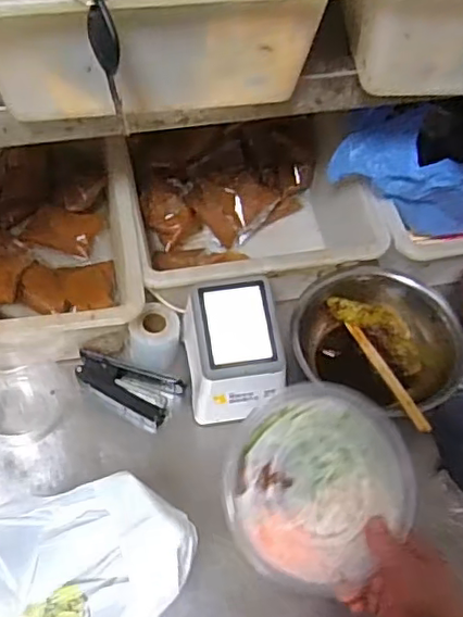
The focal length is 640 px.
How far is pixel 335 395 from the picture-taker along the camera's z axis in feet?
1.860

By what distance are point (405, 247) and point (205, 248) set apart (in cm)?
24.0

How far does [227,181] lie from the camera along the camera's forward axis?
0.800 meters

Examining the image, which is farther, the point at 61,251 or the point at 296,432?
the point at 61,251

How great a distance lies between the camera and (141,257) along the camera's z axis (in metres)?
0.672

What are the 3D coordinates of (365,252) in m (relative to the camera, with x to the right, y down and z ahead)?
(0.145, -0.058, 0.723)

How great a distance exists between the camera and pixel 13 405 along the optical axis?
0.683m

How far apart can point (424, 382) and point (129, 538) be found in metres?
0.410

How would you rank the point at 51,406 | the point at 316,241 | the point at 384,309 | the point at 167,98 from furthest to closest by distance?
the point at 316,241, the point at 384,309, the point at 51,406, the point at 167,98

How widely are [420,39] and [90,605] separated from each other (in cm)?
49.4

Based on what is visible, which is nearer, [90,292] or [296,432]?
[296,432]

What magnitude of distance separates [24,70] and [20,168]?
1.145ft

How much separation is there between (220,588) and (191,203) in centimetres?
45.9

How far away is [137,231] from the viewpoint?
690mm

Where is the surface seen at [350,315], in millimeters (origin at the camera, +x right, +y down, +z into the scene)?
(135, 11, 751)

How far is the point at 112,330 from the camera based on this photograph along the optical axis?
689mm

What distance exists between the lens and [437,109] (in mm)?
844

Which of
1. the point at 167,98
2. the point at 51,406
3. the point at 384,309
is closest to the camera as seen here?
the point at 167,98

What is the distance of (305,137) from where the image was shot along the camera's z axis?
2.726 feet

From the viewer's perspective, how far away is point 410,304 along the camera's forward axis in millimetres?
748

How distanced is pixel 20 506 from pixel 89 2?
36.9 cm

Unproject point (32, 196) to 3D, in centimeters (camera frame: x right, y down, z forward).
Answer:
(-25.4, -14.0, 82.0)
